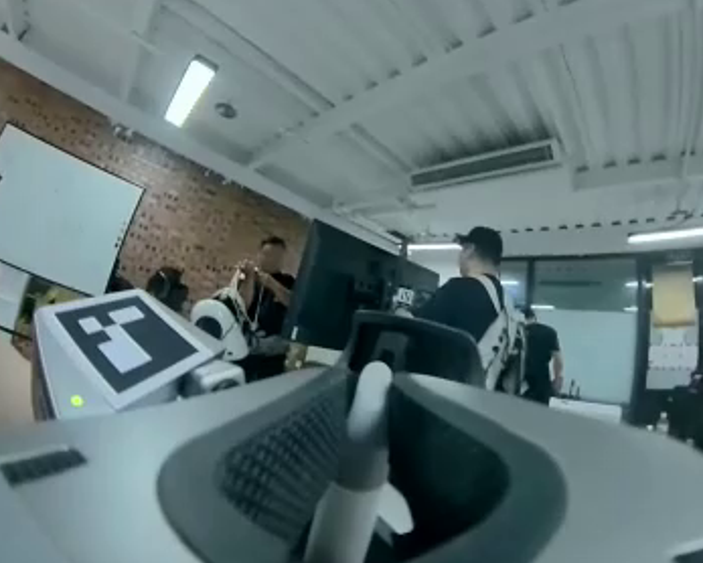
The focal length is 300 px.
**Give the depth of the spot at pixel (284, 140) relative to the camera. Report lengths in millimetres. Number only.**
3003

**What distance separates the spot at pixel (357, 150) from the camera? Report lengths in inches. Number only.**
121.4

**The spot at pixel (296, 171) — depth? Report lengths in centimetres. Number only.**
384.4

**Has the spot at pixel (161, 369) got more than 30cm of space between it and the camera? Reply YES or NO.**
NO.

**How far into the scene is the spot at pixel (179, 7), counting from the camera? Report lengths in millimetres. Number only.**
1458

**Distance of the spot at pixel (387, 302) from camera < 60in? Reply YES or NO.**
NO.

